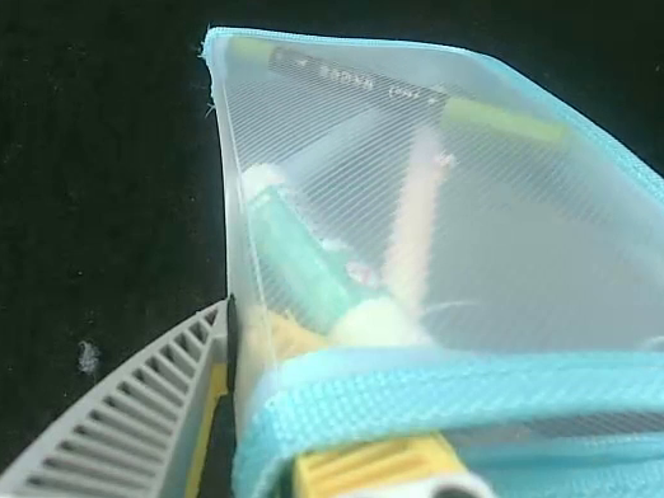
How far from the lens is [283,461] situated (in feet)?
0.28

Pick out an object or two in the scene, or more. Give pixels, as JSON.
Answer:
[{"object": "pouch", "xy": [537, 245]}]

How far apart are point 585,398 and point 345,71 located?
0.626ft

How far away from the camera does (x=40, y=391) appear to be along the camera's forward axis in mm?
223

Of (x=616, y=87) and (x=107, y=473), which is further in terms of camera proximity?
(x=616, y=87)

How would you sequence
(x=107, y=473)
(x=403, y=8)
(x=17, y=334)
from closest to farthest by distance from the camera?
(x=107, y=473) < (x=17, y=334) < (x=403, y=8)

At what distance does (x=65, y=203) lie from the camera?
0.24 metres

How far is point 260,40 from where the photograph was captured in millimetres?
267

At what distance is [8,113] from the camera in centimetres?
25.2

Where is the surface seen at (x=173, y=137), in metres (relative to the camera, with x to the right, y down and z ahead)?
(-0.072, -0.051, 0.260)

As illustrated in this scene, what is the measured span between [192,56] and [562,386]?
0.757 feet

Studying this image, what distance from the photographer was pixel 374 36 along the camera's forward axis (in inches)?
11.38

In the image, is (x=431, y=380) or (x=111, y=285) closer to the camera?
(x=431, y=380)

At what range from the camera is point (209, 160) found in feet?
0.85

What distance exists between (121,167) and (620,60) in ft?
0.83

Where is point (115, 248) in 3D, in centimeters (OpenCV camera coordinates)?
(-9.3, 0.0, 24.2)

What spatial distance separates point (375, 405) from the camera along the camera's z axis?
9.1cm

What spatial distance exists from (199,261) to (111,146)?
6.7cm
